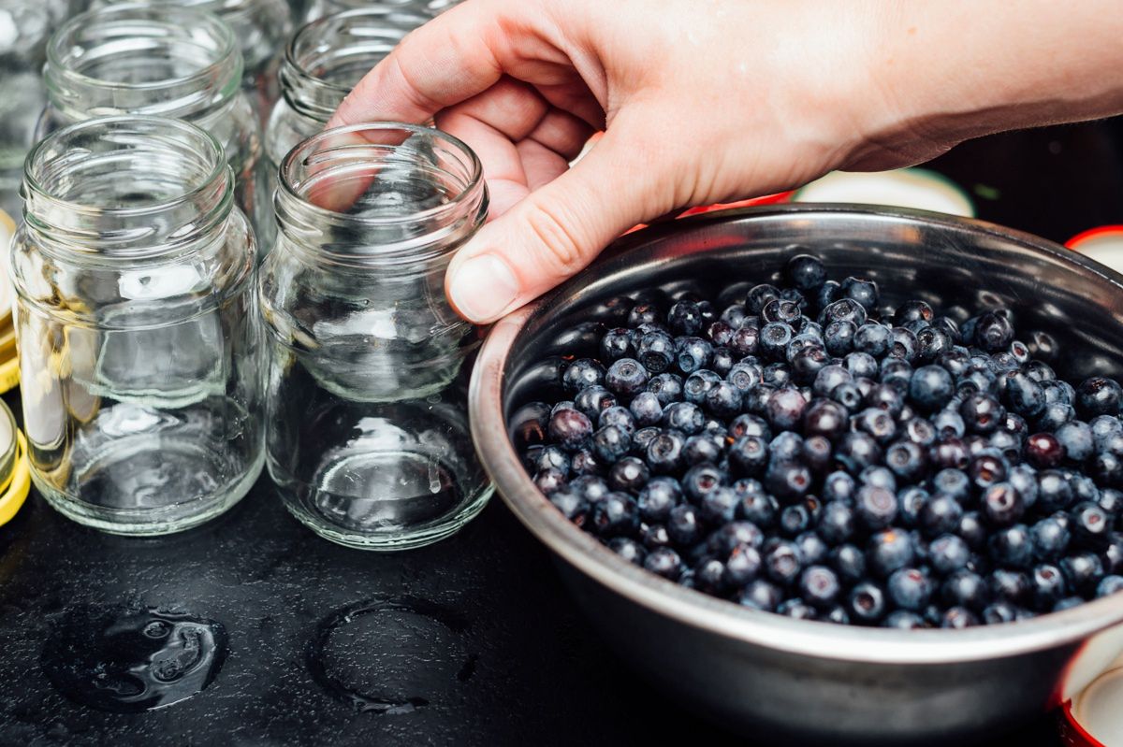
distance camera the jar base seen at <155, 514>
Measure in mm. 484
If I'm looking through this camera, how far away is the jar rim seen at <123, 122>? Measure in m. 0.487
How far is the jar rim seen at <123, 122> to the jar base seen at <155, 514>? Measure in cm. 11.2
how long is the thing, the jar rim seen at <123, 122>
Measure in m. 0.055
